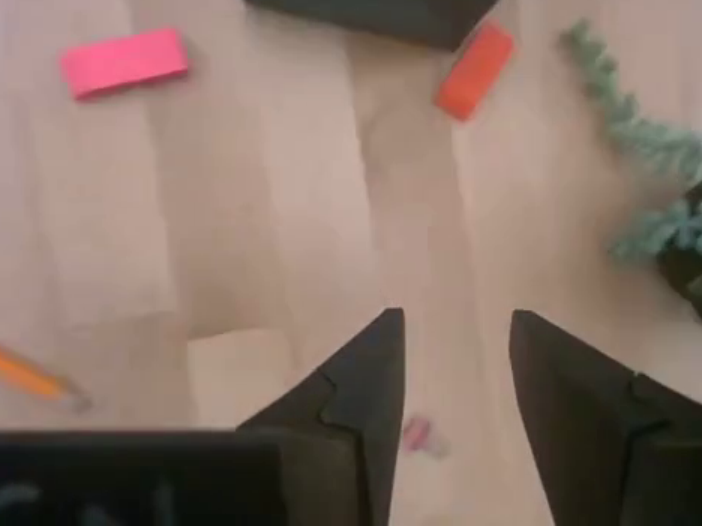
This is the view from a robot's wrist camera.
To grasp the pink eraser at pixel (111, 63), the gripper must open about 1.9 cm.
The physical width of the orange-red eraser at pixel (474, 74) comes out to 2.0 cm.
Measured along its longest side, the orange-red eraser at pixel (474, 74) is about 4.9 cm.
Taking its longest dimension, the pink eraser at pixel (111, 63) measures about 4.8 cm.
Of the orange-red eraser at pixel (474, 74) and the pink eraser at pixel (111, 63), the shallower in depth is the pink eraser.
